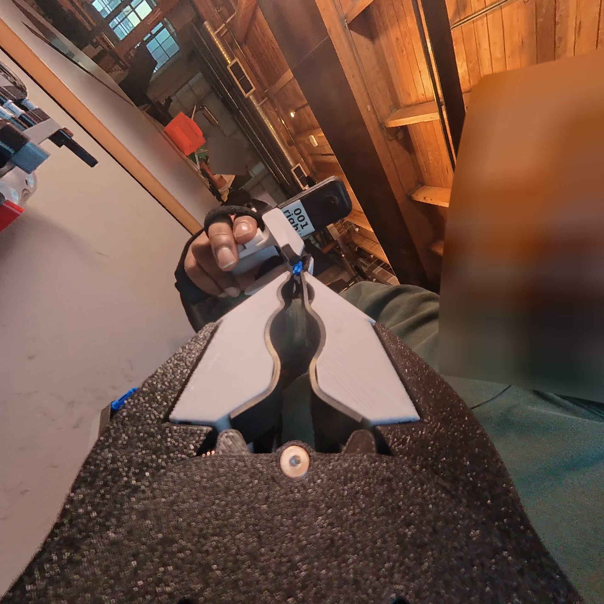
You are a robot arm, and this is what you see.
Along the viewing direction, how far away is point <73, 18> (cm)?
~256.3 centimeters

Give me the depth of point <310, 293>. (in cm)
~11.6 centimeters

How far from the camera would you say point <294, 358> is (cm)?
~40.0 centimeters

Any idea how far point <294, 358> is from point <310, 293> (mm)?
~298 millimeters

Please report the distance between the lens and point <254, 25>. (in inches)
~180.6 inches

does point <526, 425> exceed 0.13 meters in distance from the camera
Yes

